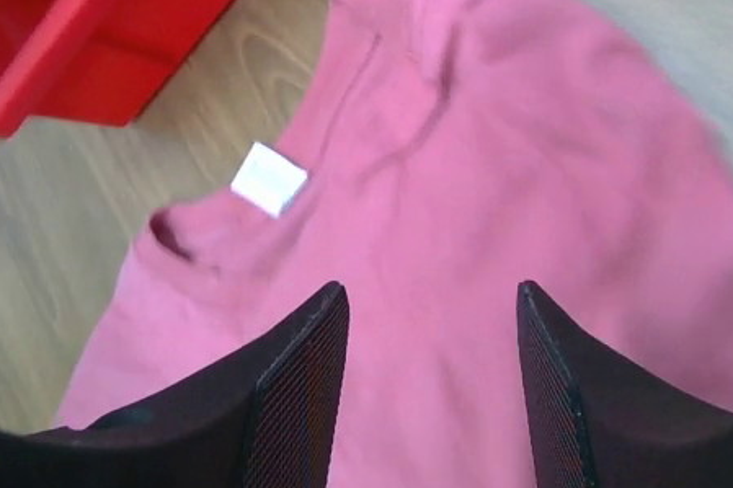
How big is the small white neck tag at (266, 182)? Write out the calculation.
Actual size: about 2.6 cm
Endpoints: (254, 203), (283, 157)
Size in the image = sqrt((283 - 254)^2 + (203 - 157)^2) = 54 px
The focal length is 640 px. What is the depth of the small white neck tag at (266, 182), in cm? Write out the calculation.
Distance from the camera = focal length * actual size / size in the image = 640 * 2.6 / 54 = 30.8 cm
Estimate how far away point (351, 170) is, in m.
0.284
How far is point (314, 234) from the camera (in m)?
0.287
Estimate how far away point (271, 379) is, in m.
0.091
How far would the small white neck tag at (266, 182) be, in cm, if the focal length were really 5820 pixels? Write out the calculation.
Distance from the camera = focal length * actual size / size in the image = 5820 * 2.6 / 54 = 280.2 cm
